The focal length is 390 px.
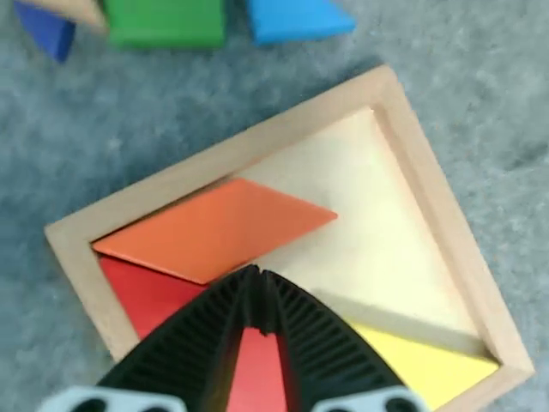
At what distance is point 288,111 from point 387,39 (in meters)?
0.046

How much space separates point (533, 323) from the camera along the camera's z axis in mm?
146

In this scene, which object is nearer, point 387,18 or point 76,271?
point 76,271

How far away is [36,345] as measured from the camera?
0.390 ft

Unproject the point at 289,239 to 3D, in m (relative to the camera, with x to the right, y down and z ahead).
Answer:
(0.002, 0.011, 0.122)

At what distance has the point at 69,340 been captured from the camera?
121 millimetres

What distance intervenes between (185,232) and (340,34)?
0.084 meters

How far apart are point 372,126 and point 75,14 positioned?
0.096m

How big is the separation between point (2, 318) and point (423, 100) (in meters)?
0.154

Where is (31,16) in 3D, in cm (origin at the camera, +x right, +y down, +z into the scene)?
(-7.3, -5.5, 11.1)

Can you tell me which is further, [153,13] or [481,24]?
[481,24]

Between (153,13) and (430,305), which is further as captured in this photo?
(430,305)

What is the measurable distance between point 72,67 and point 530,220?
6.54 inches

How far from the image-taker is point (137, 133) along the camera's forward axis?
123 mm

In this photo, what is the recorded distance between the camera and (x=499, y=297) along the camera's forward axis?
0.454 feet

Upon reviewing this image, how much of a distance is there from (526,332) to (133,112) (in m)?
0.160

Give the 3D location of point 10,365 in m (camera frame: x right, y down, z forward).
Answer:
(-0.084, 0.049, 0.117)

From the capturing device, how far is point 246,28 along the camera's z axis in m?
0.128

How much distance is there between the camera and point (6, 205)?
0.116 m

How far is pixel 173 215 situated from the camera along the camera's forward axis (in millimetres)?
116

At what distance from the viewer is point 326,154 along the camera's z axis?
5.16 inches
